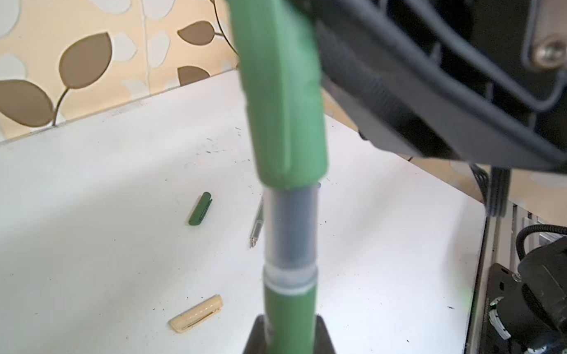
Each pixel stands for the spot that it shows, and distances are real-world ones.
**Can you estimate how far point (521, 352) is from point (200, 209)?**
approximately 46.6 cm

**How far does point (521, 352) lie from the point of view of this shot?**
approximately 34.6 cm

**What distance separates point (185, 109) from the camera?**
approximately 60.9 cm

**point (200, 209) further from lens than point (63, 63)
Reply YES or NO.**
NO

